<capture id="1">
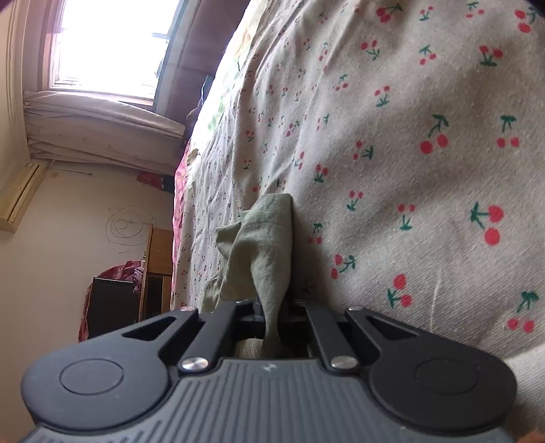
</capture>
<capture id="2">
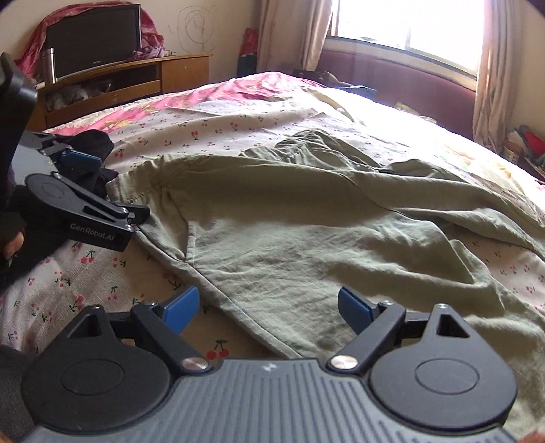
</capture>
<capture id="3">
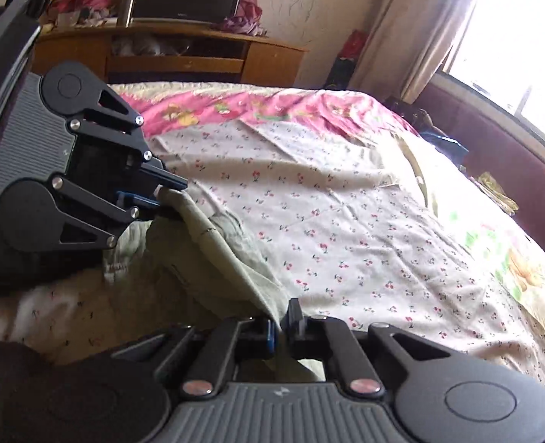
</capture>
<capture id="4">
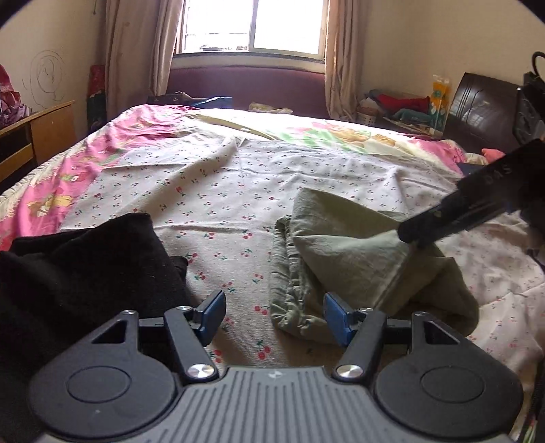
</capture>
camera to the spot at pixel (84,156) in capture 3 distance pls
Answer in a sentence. Judging by eye, the spot at pixel (84,156) in capture 3 is 0.14 m from the camera.
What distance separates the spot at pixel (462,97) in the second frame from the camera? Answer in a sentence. The distance from the camera to the spot at pixel (462,97) in the second frame comes out to 1.29 m.
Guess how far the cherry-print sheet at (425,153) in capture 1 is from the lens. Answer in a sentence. The scene depth at the cherry-print sheet at (425,153) in capture 1 is 0.07 m.
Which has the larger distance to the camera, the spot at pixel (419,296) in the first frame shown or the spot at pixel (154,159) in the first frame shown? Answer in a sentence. Between the spot at pixel (419,296) in the first frame shown and the spot at pixel (154,159) in the first frame shown, the more distant from the lens is the spot at pixel (154,159) in the first frame shown.
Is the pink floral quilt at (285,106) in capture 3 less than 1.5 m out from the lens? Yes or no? Yes.
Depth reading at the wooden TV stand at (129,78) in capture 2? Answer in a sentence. The camera is separated from the wooden TV stand at (129,78) in capture 2 by 0.99 m.
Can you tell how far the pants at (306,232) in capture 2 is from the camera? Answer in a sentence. The distance from the camera to the pants at (306,232) in capture 2 comes out to 0.22 m.
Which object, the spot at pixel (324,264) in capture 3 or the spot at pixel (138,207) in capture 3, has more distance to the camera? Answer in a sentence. Checking the spot at pixel (324,264) in capture 3 against the spot at pixel (138,207) in capture 3, the farther from the camera turns out to be the spot at pixel (324,264) in capture 3.
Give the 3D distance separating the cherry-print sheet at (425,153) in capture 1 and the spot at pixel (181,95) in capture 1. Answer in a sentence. As the crow flies, the cherry-print sheet at (425,153) in capture 1 to the spot at pixel (181,95) in capture 1 is 2.22 m.
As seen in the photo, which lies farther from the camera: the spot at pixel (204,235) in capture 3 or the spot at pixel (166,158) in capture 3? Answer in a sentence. Checking the spot at pixel (204,235) in capture 3 against the spot at pixel (166,158) in capture 3, the farther from the camera turns out to be the spot at pixel (166,158) in capture 3.
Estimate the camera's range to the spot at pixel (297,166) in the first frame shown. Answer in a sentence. Measured from the camera, the spot at pixel (297,166) in the first frame shown is 0.16 m away.
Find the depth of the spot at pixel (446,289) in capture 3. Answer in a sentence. The spot at pixel (446,289) in capture 3 appears at a camera distance of 0.37 m.
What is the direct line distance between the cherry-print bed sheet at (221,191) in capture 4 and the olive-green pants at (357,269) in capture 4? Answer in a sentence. The 3D distance between the cherry-print bed sheet at (221,191) in capture 4 and the olive-green pants at (357,269) in capture 4 comes to 0.28 m.
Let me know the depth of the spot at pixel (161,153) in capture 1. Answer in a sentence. Measured from the camera, the spot at pixel (161,153) in capture 1 is 2.16 m away.
